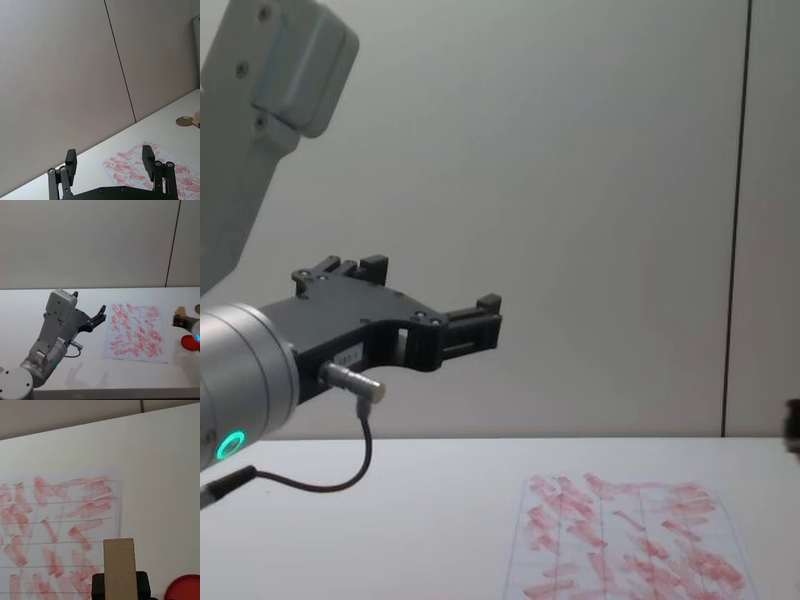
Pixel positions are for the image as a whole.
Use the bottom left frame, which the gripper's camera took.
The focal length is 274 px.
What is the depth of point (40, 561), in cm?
34.4
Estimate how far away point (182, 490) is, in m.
0.369
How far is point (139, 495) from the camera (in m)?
0.375
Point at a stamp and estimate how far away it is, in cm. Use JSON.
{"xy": [120, 579], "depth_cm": 15.6}
